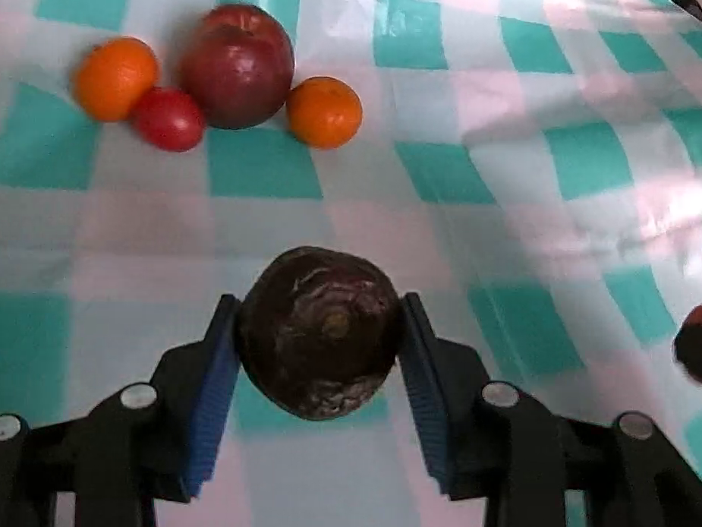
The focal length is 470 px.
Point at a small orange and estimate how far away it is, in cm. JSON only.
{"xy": [322, 109], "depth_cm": 24.1}
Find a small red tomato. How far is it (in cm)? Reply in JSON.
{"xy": [165, 116], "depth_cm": 21.1}
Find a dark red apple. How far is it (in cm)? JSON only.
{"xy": [237, 64], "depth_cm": 22.0}
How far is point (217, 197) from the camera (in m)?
0.212
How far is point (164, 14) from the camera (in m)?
0.259
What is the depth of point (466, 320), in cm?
19.9
